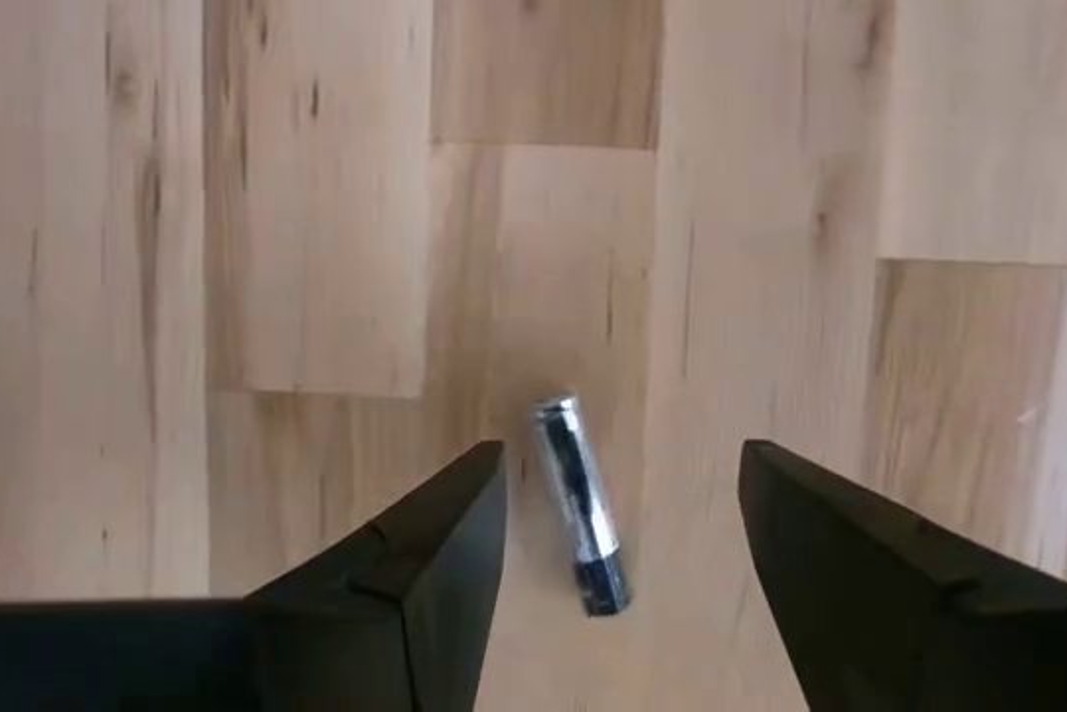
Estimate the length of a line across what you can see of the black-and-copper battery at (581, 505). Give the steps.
Physical size ≈ 4.4 cm
Edges: (550, 399), (614, 614)
Size in the image = sqrt((614 - 550)^2 + (614 - 399)^2) = 224 px
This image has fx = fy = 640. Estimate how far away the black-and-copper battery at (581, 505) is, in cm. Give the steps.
Depth = focal length * physical size / size in the image = 640 * 4.4 / 224 = 12.6 cm
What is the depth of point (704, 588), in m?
0.13
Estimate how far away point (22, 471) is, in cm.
12.7
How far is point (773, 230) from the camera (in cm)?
12.5
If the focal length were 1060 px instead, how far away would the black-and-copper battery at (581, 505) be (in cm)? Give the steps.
Depth = focal length * physical size / size in the image = 1060 * 4.4 / 224 = 20.8 cm
